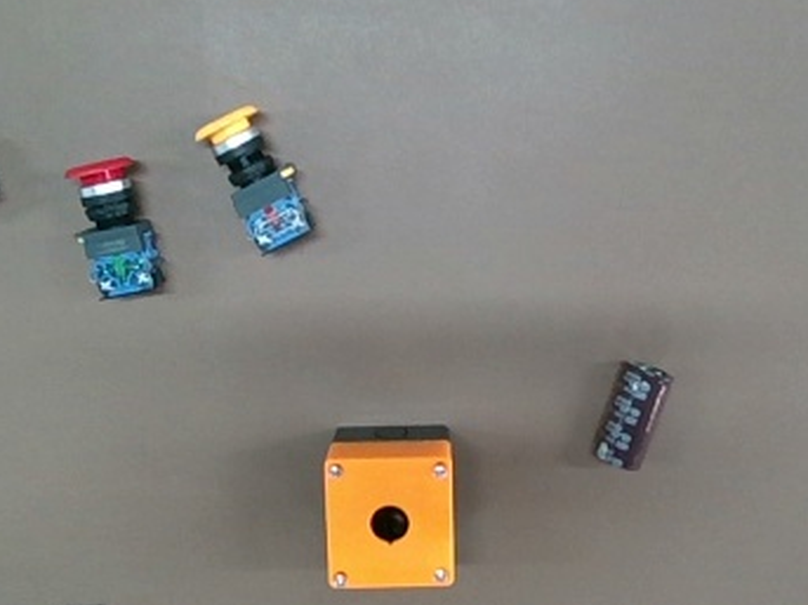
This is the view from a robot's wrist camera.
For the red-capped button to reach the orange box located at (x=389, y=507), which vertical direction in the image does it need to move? down
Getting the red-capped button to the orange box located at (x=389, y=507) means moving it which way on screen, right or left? right
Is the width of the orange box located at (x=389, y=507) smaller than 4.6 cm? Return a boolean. false
